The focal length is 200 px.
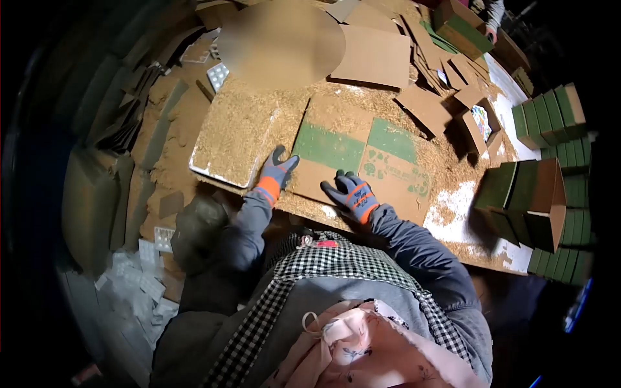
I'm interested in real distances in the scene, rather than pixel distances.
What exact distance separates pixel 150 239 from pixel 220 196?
0.690 m

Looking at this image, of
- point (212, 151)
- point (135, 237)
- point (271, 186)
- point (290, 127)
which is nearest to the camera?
point (271, 186)

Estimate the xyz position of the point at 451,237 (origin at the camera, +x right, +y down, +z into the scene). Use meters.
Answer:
(0.533, 0.178, 0.540)

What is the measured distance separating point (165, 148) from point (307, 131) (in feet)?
3.979

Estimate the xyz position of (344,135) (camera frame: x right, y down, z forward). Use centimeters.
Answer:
(11.5, -13.8, 50.6)

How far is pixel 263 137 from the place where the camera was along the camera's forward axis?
483 millimetres

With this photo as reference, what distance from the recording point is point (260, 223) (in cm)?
37.2

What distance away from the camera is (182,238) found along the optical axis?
108.5cm

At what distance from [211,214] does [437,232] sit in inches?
45.11

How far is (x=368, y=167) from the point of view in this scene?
0.508m

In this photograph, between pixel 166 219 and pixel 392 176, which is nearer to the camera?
pixel 392 176

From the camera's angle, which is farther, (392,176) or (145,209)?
(145,209)

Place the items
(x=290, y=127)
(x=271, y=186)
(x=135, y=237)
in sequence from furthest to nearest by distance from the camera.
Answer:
(x=135, y=237) > (x=290, y=127) > (x=271, y=186)

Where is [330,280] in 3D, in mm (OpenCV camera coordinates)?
(34, 112, 219)

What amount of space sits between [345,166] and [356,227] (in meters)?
0.171

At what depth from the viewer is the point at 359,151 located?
50.7 centimetres

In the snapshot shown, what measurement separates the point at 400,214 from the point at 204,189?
1184 millimetres

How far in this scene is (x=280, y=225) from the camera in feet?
3.884

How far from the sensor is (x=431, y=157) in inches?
19.85

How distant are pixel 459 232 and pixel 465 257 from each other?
0.113 metres

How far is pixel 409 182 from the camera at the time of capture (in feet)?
1.672

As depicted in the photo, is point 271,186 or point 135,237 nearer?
point 271,186

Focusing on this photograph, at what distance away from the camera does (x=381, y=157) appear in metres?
0.510
